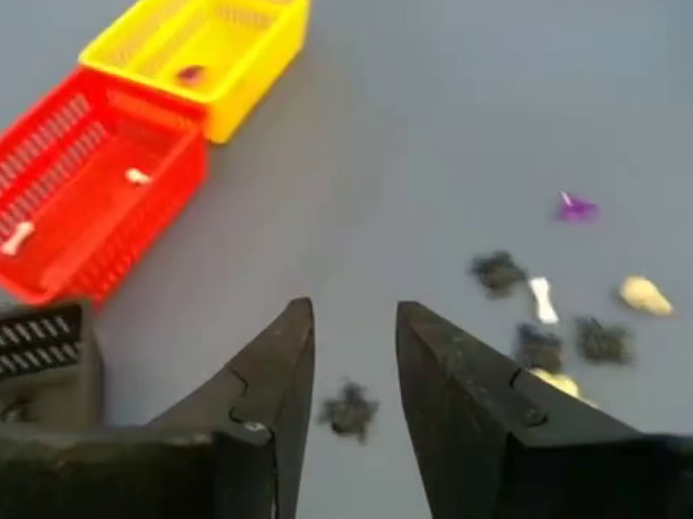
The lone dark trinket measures 2.7 centimetres across.
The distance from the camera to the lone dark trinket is 26.4 centimetres.
